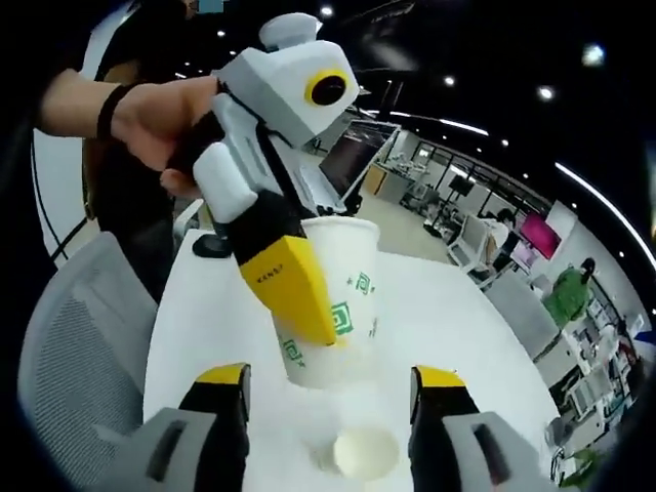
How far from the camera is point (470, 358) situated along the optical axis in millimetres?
469

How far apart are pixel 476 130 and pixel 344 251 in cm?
506.6

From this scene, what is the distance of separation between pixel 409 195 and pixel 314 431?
17.767 ft

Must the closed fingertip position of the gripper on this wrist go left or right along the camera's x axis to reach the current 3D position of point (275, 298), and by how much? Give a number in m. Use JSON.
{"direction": "left", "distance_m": 0.033}

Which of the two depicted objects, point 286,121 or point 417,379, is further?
point 286,121

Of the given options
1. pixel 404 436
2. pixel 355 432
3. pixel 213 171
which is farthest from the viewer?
pixel 404 436

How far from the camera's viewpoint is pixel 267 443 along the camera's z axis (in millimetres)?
204

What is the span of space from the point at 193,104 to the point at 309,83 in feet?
0.233

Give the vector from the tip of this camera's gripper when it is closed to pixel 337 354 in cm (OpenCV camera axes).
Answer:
(-0.7, -1.1, -2.9)

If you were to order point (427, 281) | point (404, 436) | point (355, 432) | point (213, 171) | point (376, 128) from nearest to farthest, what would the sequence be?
1. point (213, 171)
2. point (355, 432)
3. point (404, 436)
4. point (376, 128)
5. point (427, 281)

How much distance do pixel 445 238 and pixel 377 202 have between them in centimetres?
163.7

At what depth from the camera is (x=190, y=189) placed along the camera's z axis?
0.359 feet

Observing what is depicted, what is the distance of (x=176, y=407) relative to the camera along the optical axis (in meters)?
0.189

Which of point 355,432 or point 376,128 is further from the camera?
point 376,128

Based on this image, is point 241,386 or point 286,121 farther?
point 286,121

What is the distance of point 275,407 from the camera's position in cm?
25.4

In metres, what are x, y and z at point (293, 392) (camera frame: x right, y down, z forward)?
(-0.052, 0.197, 0.285)

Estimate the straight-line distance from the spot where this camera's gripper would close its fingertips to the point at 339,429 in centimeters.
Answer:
23.2

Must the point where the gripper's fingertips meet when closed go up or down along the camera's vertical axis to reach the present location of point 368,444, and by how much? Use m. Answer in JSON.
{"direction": "down", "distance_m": 0.133}

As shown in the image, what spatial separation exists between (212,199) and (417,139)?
6.591m

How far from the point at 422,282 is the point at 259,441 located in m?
0.685

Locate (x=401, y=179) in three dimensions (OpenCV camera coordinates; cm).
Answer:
(170.0, -193.4, 454.7)

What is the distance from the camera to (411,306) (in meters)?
0.569

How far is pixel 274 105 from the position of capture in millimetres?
96

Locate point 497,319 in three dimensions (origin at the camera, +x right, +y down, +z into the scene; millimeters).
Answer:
(753, 249, 717)

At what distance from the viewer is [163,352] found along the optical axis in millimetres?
242

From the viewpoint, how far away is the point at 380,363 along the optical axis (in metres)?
0.383
